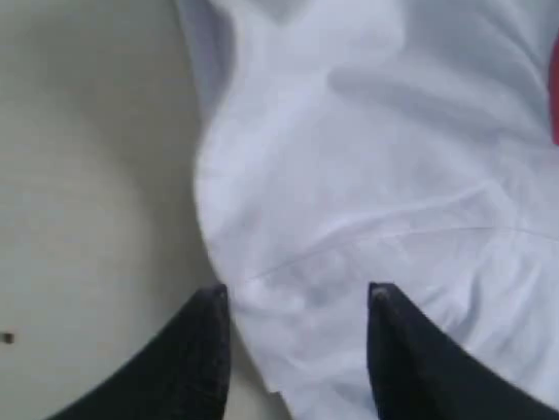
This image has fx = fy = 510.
- Distance from camera: which is greater, the spot at pixel (394, 301) or the spot at pixel (253, 392)?
- The spot at pixel (253, 392).
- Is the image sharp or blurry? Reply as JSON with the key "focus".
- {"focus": "blurry"}
- What depth would a depth sensor at the camera report for the spot at (377, 169)?
- 21.6 cm or so.
- 10 cm: is the spot at pixel (175, 155) farther than that from the camera?
- Yes
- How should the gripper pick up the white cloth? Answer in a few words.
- Pinch an edge and lift gently.
- Distance from camera to the spot at pixel (254, 409): does it exceed 9 cm?
- Yes
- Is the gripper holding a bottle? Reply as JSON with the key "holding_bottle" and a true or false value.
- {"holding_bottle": false}
